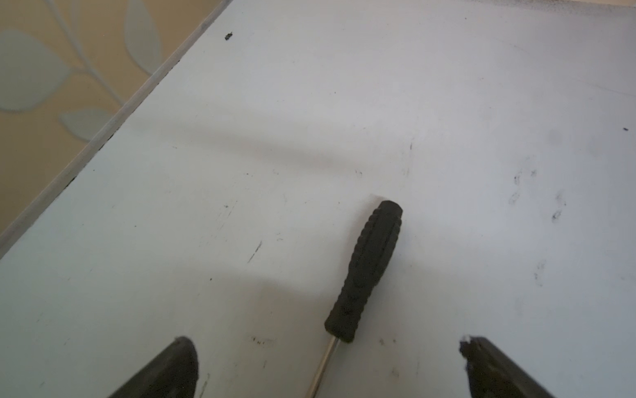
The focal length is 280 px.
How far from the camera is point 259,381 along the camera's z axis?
0.426 ft

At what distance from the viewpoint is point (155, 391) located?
7.7 centimetres

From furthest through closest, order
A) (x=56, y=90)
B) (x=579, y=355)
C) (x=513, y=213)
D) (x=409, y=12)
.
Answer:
(x=409, y=12), (x=56, y=90), (x=513, y=213), (x=579, y=355)

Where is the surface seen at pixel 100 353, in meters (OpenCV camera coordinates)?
(-0.107, 0.071, 0.142)

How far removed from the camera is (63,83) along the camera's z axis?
0.821 feet

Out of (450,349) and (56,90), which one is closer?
(450,349)

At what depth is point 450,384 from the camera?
12.3 cm

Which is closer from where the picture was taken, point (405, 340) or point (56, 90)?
point (405, 340)

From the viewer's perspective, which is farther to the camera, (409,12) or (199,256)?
(409,12)

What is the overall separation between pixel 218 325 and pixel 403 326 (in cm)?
9.4

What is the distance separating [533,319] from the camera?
0.436 feet

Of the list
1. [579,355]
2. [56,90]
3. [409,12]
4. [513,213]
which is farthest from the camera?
[409,12]

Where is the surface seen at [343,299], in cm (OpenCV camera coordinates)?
(1.3, 4.5, 13.3)

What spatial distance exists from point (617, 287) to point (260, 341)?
18.8cm

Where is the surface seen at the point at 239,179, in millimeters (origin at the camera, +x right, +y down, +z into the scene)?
(-53, -13, 190)

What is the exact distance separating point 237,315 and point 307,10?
0.30 meters

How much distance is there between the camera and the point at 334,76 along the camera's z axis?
0.24 metres

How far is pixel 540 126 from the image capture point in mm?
196

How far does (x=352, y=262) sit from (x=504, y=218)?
0.327 feet

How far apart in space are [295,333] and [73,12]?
0.31 metres

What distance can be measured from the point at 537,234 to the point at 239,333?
17.5 centimetres

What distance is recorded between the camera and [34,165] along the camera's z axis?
24.4 cm

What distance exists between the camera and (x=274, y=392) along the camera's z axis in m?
0.13
